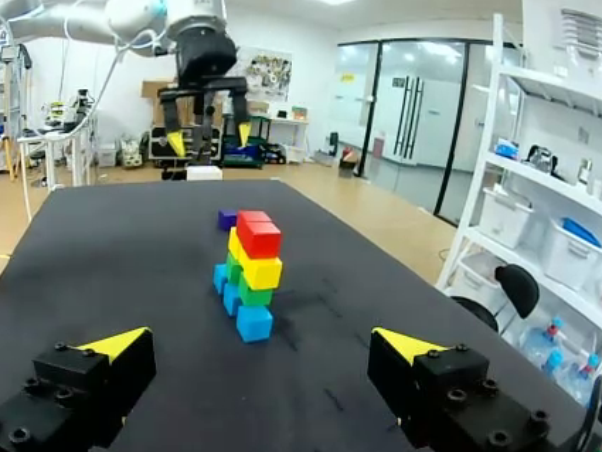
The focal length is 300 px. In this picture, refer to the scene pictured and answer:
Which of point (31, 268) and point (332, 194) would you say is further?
point (332, 194)

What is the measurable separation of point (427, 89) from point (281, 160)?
2.482 metres

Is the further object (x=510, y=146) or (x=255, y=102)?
(x=255, y=102)

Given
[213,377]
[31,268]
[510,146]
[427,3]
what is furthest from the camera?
[427,3]

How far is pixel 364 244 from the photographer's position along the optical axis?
59.6cm

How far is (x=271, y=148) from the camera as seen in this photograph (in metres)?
4.508

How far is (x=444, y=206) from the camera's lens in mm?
3536

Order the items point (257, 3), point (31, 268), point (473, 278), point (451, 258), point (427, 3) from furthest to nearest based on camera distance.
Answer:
1. point (257, 3)
2. point (427, 3)
3. point (451, 258)
4. point (473, 278)
5. point (31, 268)

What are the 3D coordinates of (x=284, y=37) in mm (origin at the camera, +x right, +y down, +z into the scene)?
(-207, -3046, 4151)

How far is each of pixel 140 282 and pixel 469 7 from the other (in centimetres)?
408.6

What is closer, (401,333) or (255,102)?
(401,333)

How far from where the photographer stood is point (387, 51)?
387.9 cm

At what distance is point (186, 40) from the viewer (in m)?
0.345

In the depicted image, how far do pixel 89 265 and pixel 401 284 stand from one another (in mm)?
492

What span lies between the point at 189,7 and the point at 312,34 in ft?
16.341

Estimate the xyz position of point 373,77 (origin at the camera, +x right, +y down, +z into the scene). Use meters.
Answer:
(1.182, -2.337, 4.231)

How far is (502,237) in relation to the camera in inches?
50.68

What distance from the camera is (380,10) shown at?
3.344 m

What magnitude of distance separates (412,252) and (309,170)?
252.4cm

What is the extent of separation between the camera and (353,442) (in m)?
0.207

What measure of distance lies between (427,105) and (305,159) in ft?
7.695

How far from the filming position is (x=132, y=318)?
293 mm

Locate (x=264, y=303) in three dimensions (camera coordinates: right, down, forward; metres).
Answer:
(-0.040, 0.086, 0.321)
